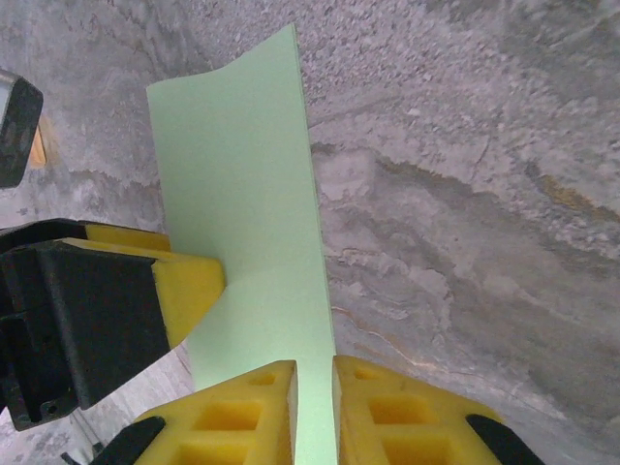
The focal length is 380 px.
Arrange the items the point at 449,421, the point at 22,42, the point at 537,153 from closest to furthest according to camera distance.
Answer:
the point at 449,421 → the point at 537,153 → the point at 22,42

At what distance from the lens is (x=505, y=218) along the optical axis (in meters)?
0.090

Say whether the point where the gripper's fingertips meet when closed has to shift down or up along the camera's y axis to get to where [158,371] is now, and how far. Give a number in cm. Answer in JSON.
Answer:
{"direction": "down", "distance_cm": 7.1}

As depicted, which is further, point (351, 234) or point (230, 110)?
point (230, 110)

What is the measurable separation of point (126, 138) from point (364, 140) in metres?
0.207

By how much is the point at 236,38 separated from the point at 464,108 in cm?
10.4

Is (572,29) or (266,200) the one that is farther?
(266,200)

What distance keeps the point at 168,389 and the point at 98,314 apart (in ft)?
0.575

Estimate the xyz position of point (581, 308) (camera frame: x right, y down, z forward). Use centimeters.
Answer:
(5.9, 1.6, 8.1)

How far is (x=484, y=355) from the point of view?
9.8 cm

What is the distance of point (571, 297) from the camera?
0.082 meters

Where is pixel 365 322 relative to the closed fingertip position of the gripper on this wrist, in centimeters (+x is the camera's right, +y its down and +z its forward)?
(1.7, -0.6, 3.4)

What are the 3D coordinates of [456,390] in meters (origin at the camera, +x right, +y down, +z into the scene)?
(0.041, 0.045, 0.106)

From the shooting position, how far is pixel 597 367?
0.081 meters

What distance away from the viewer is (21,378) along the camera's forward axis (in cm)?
13.0

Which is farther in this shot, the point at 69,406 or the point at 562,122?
the point at 69,406

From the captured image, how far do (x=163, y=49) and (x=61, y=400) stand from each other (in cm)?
17.3

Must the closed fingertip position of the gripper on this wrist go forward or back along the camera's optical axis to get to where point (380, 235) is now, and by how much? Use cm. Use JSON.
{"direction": "forward", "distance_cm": 2.4}

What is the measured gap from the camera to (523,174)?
0.085 m

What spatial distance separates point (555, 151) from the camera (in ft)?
0.263

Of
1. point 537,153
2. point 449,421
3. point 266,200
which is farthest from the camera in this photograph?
point 266,200

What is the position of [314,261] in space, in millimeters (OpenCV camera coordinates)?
(1, 10, 140)

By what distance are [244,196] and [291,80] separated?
0.172ft

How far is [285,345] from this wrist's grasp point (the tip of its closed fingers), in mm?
70

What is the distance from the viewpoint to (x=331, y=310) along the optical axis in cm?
13.8

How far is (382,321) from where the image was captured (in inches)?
4.79

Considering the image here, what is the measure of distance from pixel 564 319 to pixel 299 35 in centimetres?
11.5
